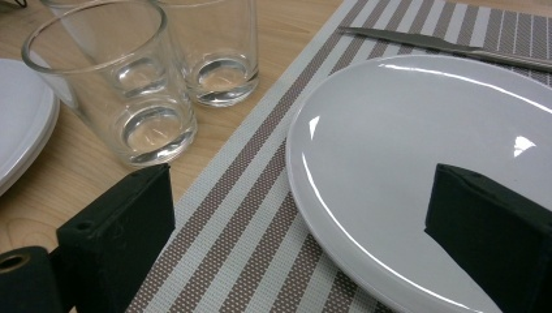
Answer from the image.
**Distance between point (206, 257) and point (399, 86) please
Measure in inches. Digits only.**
7.4

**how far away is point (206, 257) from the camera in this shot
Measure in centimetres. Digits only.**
15.7

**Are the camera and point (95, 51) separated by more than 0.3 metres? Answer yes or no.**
no

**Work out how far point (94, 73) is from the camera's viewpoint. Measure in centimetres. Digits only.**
13.0

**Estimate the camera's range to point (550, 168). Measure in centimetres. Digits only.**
17.3

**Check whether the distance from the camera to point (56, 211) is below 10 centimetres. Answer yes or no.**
no

